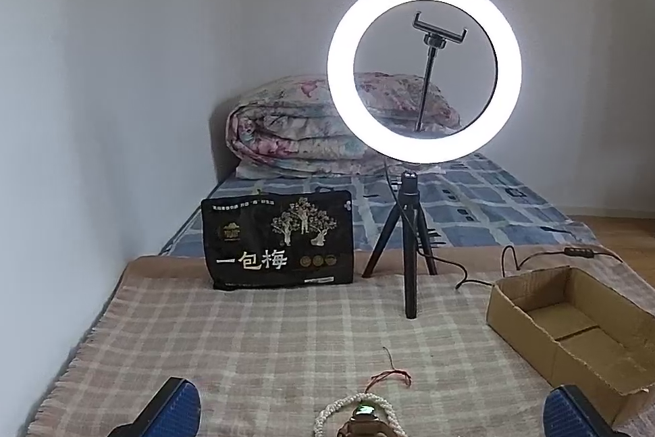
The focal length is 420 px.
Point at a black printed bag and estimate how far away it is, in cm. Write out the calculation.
Pixel: (263, 240)
Endpoints: (204, 243), (352, 235)
Apparent span = √((352 − 204)² + (243 − 235)²) = 148 px
Physical span ≈ 23.4 cm
Distance from the camera = focal length × physical span ÷ apparent span = 420 × 23.4 ÷ 148 = 66.4 cm
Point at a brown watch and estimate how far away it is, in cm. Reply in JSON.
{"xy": [364, 423], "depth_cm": 39.0}
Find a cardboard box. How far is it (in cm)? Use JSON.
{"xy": [570, 325], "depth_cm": 55.1}
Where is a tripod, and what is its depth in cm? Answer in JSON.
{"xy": [408, 213], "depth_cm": 59.6}
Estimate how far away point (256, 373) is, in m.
0.473
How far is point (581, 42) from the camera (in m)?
1.573
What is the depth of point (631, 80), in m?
1.652
